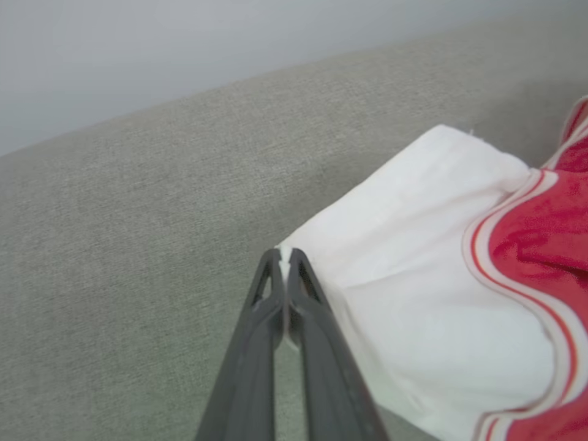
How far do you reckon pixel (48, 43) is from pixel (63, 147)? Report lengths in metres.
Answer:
about 0.104 metres
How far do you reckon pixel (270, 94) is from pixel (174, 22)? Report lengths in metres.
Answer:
about 0.123 metres
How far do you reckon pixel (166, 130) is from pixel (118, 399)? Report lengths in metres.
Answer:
about 0.199 metres
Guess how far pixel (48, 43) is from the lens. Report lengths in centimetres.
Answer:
about 26.2 centimetres
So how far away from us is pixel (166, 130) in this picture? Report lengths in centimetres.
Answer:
about 25.4 centimetres
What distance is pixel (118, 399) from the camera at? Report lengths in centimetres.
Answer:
about 17.6 centimetres
